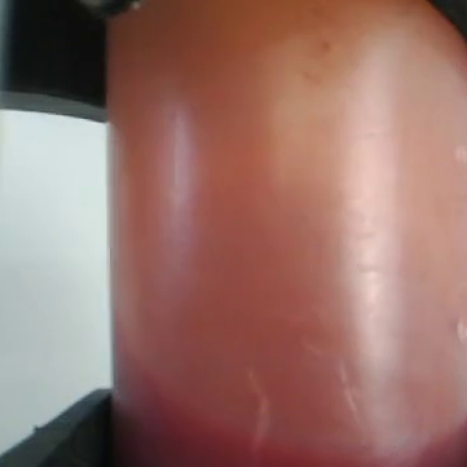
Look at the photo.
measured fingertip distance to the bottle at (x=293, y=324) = 4cm
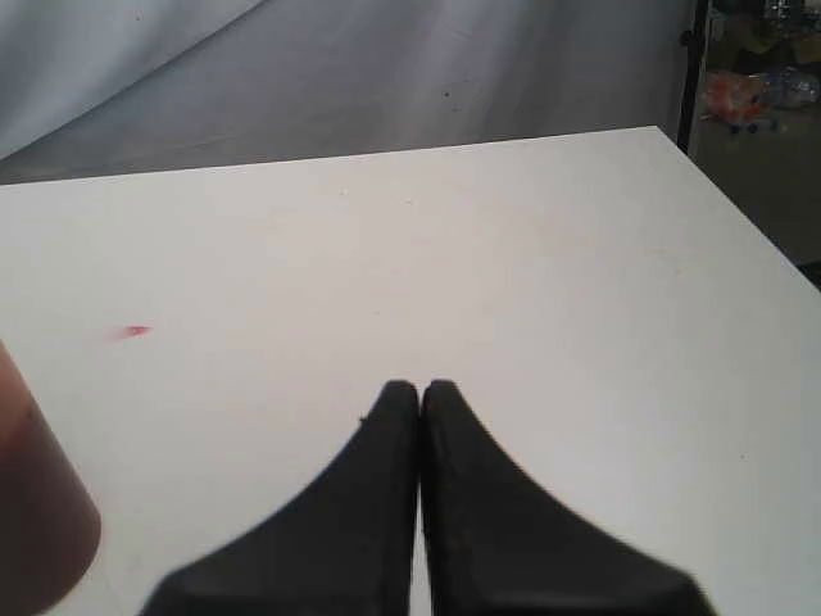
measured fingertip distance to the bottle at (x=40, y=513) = 24cm
